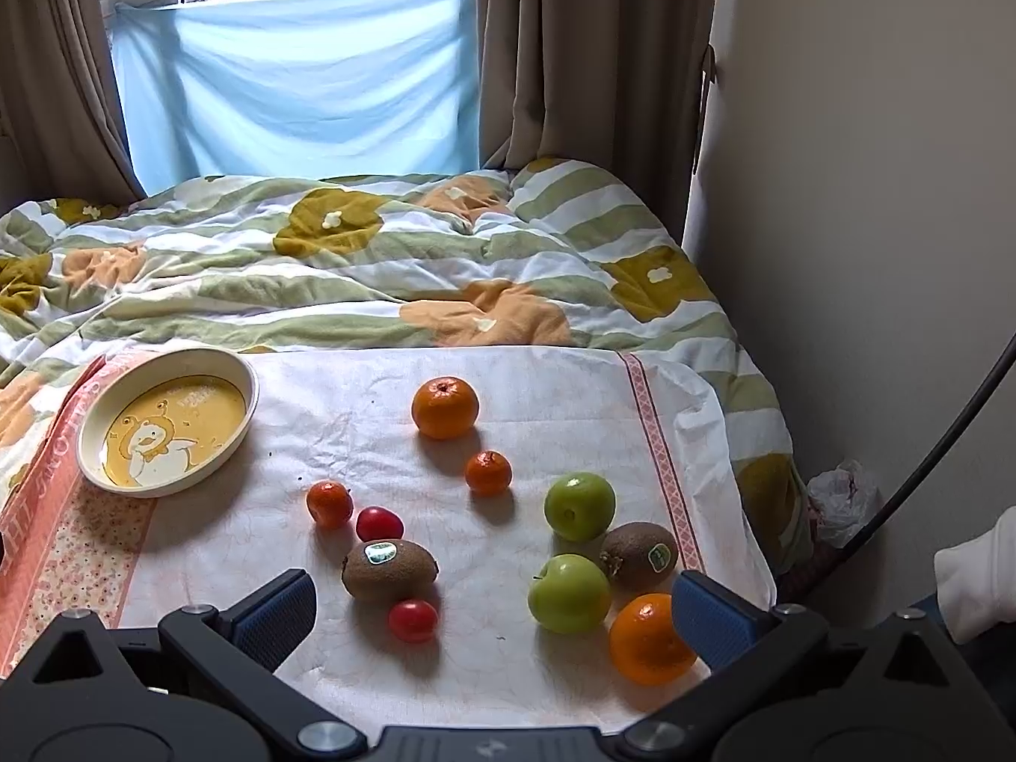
(1) Dragging the cream plate located at (100, 425) to the left in the image: toward the centre or away from the centre?
Solution: away from the centre
(2) Suppose the picture is drawn on a screen starting at its top row. Which shows up first, the large orange located at (445, 407) or the stickered kiwi?
Solution: the large orange
